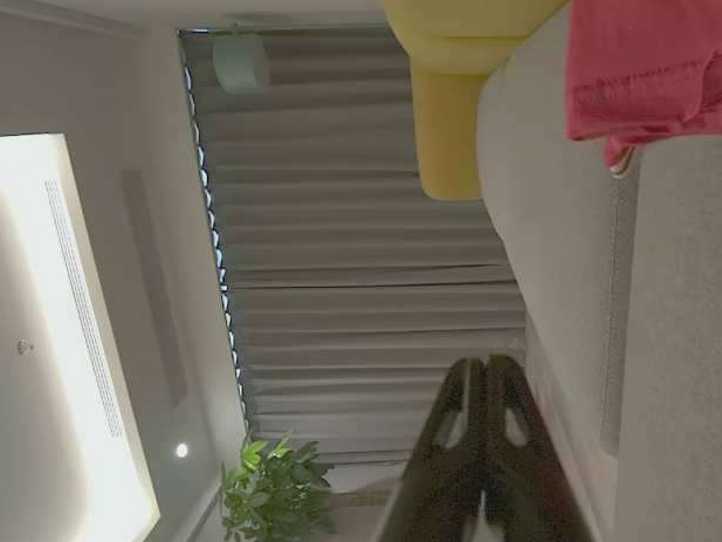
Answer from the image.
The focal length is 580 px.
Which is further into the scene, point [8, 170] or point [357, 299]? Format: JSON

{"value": "point [357, 299]"}

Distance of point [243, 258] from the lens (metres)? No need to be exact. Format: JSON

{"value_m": 4.0}

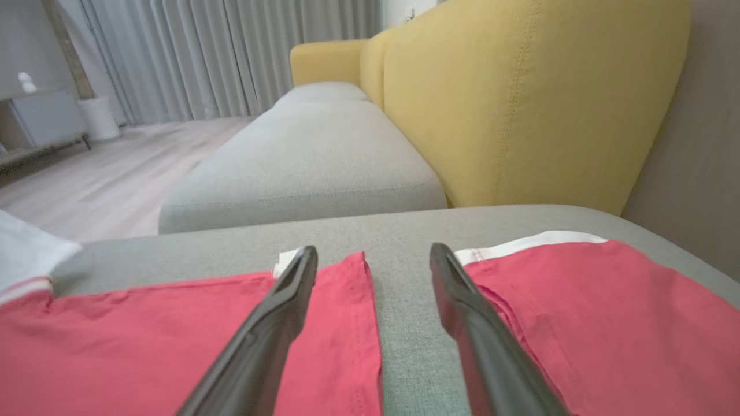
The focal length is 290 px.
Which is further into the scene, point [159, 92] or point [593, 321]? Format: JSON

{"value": "point [159, 92]"}

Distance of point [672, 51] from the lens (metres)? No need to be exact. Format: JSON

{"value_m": 0.4}

